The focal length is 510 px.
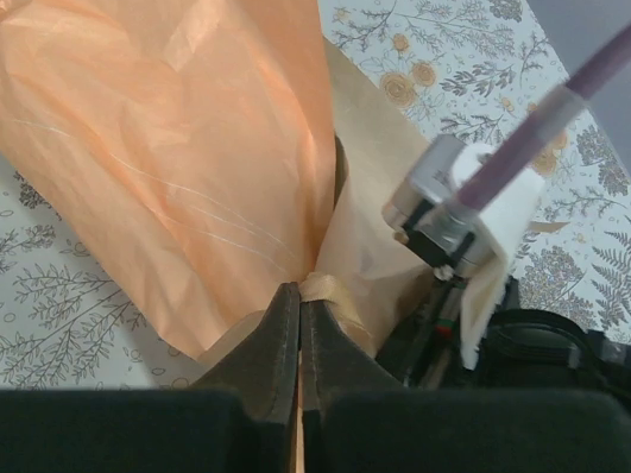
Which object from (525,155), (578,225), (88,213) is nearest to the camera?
(525,155)

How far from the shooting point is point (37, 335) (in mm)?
327

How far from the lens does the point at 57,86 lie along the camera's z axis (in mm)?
301

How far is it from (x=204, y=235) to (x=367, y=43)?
294 mm

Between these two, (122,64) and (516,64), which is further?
(516,64)

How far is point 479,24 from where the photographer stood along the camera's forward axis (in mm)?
564

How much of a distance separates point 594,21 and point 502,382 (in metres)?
0.588

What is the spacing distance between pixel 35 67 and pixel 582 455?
1.127ft

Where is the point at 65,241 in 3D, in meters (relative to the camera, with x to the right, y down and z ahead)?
(-0.171, 0.004, 0.348)

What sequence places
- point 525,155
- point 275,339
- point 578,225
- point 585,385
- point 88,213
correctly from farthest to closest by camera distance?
point 578,225
point 88,213
point 585,385
point 525,155
point 275,339

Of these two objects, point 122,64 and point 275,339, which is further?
point 122,64

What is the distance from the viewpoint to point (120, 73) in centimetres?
31.0

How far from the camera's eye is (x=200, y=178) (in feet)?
0.996

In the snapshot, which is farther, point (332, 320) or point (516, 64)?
point (516, 64)

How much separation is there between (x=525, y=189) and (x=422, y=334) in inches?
2.64

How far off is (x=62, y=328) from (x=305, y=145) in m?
0.200

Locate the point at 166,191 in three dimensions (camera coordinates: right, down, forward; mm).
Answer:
(-89, -27, 303)

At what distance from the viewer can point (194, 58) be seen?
12.35 inches

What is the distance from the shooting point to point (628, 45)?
0.408 ft

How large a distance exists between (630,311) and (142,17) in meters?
0.543

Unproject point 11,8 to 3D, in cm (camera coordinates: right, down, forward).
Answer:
(-18.3, -13.6, 30.0)

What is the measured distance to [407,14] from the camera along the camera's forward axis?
52.5 cm

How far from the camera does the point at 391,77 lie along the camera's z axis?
1.625ft
